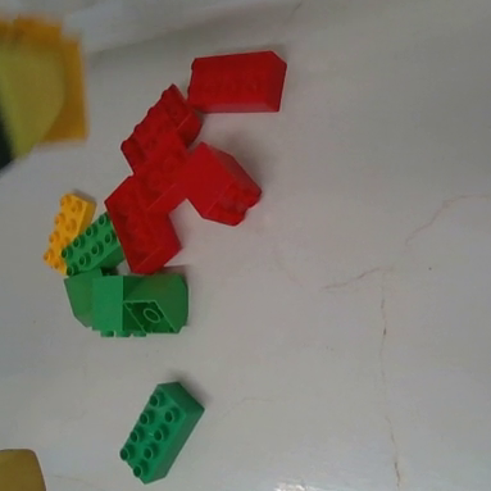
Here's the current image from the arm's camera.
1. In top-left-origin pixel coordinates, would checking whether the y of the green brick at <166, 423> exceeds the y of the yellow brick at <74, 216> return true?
yes
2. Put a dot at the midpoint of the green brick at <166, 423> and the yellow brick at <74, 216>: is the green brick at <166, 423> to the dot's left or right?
right
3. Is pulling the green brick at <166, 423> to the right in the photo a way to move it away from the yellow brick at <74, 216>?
yes
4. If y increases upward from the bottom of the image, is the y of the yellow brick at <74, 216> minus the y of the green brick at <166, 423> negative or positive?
positive
